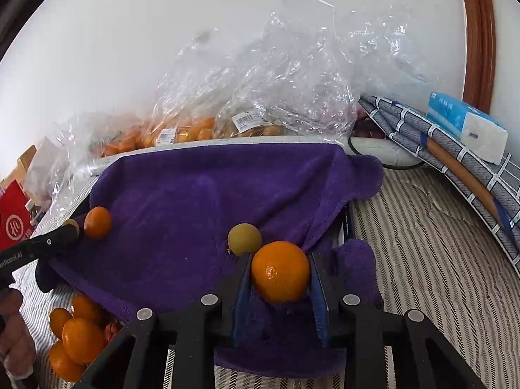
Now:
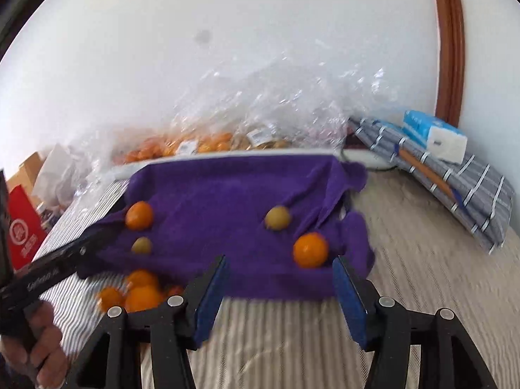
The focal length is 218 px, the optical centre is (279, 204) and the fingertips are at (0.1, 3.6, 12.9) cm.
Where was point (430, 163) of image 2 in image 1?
[469, 162]
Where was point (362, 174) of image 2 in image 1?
[375, 172]
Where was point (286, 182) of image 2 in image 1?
[271, 180]
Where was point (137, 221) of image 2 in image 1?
[93, 230]
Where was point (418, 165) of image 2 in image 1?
[452, 163]
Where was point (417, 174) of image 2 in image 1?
[450, 176]
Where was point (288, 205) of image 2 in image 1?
[267, 216]
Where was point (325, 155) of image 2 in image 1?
[327, 145]
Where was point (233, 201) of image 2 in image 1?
[201, 207]
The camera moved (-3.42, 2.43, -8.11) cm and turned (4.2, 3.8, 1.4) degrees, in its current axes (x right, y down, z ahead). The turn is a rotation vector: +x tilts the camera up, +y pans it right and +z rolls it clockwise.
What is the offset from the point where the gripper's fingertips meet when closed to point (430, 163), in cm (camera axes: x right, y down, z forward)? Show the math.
In image 1: (469, 162)
Lens distortion: too large to triangulate
Depth by eye ≈ 24.5 cm
Right of the camera ≈ 20.8 cm
Down from the camera ≈ -5.7 cm
Offset = (right, down, depth) - fingertips = (20.8, -5.7, 24.5) - (0.1, 3.6, 12.9) = (20.7, -9.3, 11.6) cm
Is that point where the fingertips would close? no
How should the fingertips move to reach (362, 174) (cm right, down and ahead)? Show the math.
In image 1: (375, 172)
Lens distortion: small
With the camera's turn undone = (375, 172) rotated by (-4.2, -3.8, -1.4) degrees = (357, 187)
Parallax in y = 187 - 174 = 13 px
Pixels from centre = 187 - 204 = -17 px
Depth = (focal length × move down - pixels from centre × move ahead) / parallax = (218 × 2.43 - (-17) × (-8.11)) / 13 = (529.74 - 137.87) / 13 = 391.87 / 13 = 30.1 cm
Right of the camera ≈ 12.1 cm
Down from the camera ≈ -4.4 cm
Offset = (right, down, depth) - fingertips = (12.1, -4.4, 30.1) - (0.1, 3.6, 12.9) = (12.0, -8.0, 17.2) cm
Is that point where the fingertips would close? no
